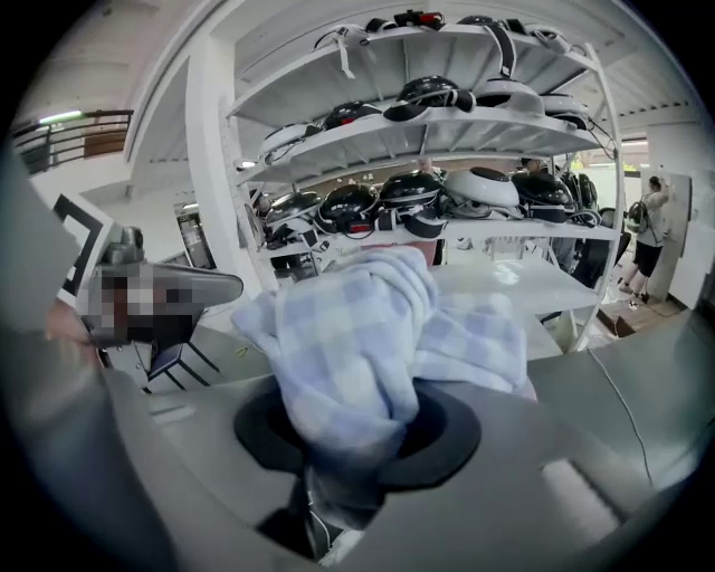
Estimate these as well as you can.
> Estimate the distance from the camera to point x=282, y=151.
~52.9 centimetres
> Can you tell me which is farther away, point x=303, y=202 or point x=419, y=210?
point x=303, y=202
> From where this photo was taken, how far away is point x=272, y=273?
~103.0 centimetres
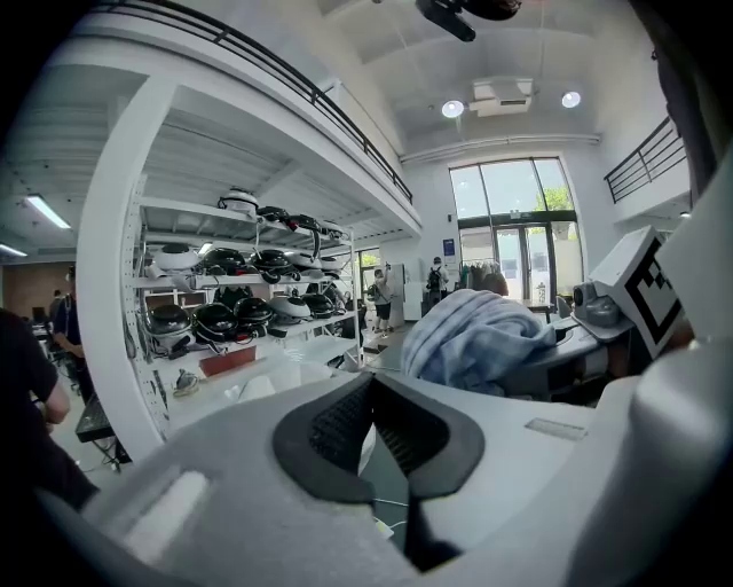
> Estimate the distance from the camera to point x=280, y=161.
~163.1 centimetres
> Can you tell me which is farther away, point x=317, y=184 or point x=441, y=247?
point x=441, y=247
> From where this photo was taken, how far away is point x=456, y=216?
~394.6 centimetres
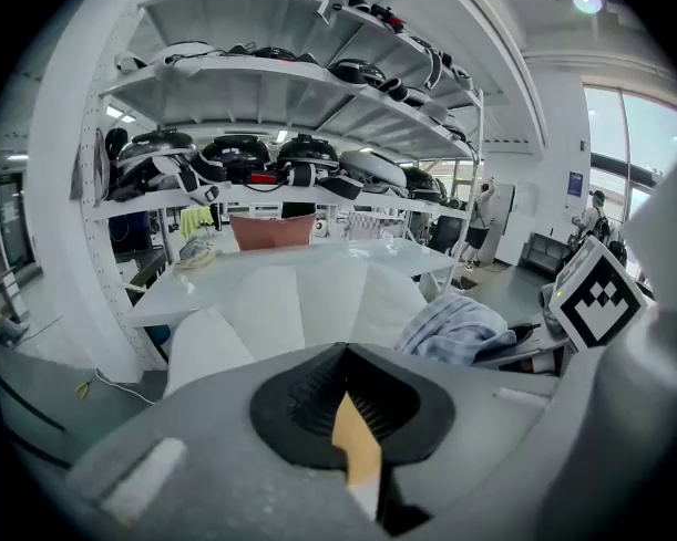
> Estimate the distance from the camera to point x=301, y=337.
~50.1 centimetres
> Can you tell me which is farther away, point x=287, y=268 or point x=327, y=248?
point x=327, y=248
> From where this photo was taken, how far away is point x=304, y=298?
~50.7 centimetres
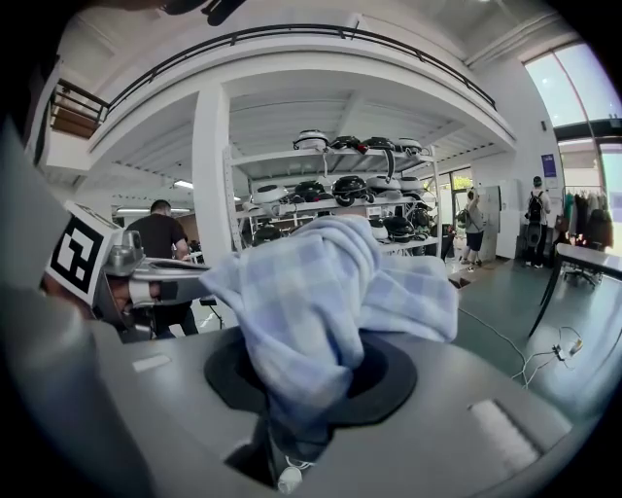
> Estimate the distance from the camera to point x=213, y=196.
~90.4 centimetres
> Can you tell me which is farther away, point x=397, y=231 or point x=240, y=309?
point x=397, y=231
> From where this photo was taken, how far away is point x=307, y=309?
~6.9 centimetres
